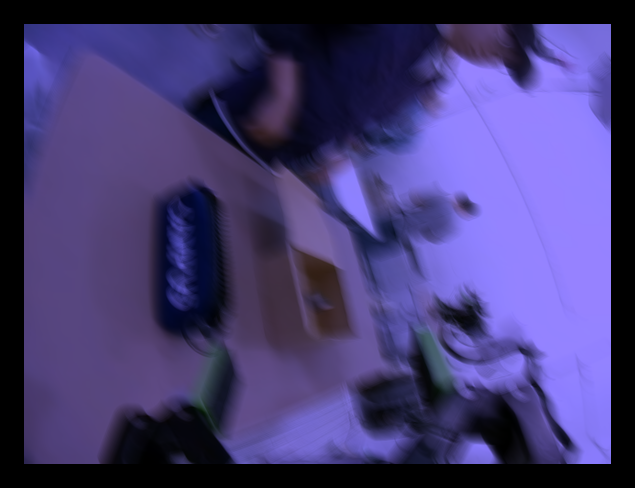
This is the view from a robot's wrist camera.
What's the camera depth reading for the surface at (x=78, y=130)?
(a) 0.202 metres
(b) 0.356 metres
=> b
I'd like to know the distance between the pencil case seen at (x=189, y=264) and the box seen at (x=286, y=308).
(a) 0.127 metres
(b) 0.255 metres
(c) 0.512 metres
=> b
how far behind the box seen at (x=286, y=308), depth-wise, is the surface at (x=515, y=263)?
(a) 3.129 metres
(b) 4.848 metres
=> a
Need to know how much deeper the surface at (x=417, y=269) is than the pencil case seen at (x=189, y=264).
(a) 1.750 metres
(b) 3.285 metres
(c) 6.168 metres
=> b
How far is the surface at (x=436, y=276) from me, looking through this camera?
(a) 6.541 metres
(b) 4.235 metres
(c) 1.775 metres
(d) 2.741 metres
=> b
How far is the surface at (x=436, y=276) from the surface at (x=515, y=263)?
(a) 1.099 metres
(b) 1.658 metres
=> a
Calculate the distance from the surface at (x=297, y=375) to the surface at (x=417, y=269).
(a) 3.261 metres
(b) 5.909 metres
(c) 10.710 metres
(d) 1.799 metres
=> a
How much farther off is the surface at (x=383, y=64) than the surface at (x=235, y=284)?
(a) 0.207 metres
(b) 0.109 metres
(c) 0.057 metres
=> b
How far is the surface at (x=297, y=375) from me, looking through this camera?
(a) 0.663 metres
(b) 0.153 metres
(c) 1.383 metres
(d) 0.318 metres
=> a
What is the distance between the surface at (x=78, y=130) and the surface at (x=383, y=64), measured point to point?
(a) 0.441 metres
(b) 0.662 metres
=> b
